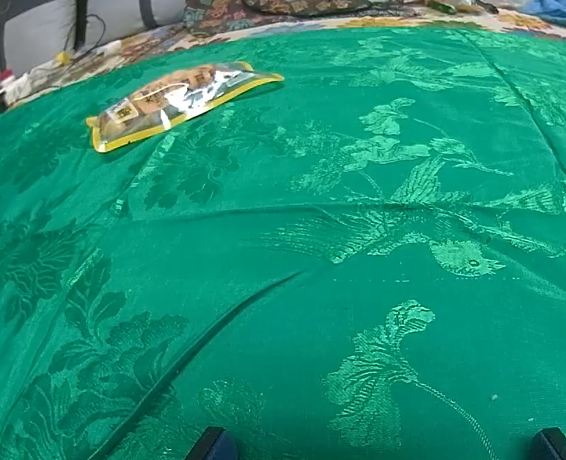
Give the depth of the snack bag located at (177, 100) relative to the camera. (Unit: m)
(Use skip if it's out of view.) 0.310 m
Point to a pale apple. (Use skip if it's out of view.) skip
